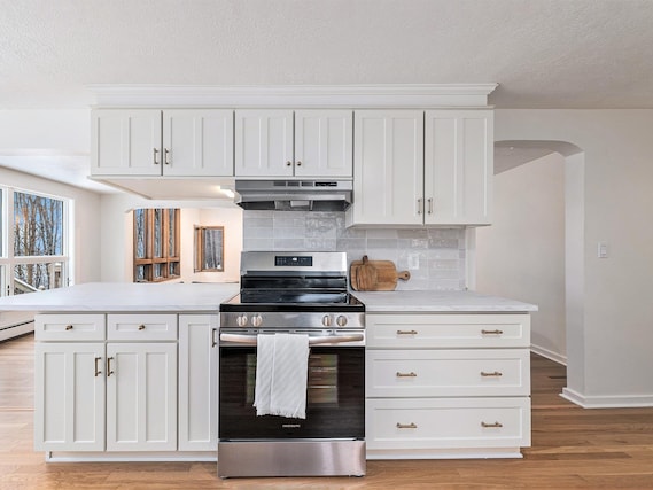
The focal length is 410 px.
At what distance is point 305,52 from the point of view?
218 cm

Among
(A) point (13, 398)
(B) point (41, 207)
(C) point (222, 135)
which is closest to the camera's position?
(C) point (222, 135)

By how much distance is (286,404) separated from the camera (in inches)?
81.6

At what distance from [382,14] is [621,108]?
234 cm

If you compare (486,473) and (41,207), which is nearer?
(486,473)

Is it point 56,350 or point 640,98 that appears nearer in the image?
point 56,350

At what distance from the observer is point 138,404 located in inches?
86.0

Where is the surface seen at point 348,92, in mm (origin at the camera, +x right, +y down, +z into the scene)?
(136, -968, 2633)

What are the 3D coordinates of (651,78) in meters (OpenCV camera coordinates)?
(1.99, -1.02, 2.61)

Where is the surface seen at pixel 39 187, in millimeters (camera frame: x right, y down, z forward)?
(-4232, -846, 5960)

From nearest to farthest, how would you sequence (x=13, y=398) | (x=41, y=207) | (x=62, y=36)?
(x=62, y=36) → (x=13, y=398) → (x=41, y=207)

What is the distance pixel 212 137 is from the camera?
2555 millimetres

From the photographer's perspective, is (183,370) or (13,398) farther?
(13,398)

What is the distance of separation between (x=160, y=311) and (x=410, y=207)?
1.61 metres

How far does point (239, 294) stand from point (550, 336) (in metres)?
3.63

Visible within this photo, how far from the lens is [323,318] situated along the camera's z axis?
7.06 ft

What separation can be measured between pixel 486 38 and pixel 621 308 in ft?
7.73

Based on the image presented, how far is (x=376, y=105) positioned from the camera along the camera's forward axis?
2.67 m

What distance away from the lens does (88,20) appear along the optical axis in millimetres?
1851

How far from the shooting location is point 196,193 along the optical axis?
3.16 metres

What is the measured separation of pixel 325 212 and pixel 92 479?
206 centimetres

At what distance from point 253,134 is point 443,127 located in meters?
1.20

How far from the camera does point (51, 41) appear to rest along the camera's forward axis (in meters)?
2.02
